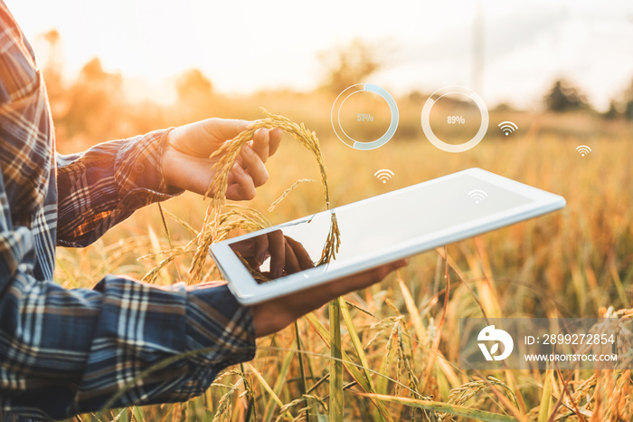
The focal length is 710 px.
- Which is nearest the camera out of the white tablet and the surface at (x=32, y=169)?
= surface at (x=32, y=169)
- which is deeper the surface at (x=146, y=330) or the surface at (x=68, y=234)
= surface at (x=68, y=234)
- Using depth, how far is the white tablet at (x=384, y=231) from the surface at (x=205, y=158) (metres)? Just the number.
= 0.167
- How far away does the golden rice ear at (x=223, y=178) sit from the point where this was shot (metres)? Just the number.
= 0.446
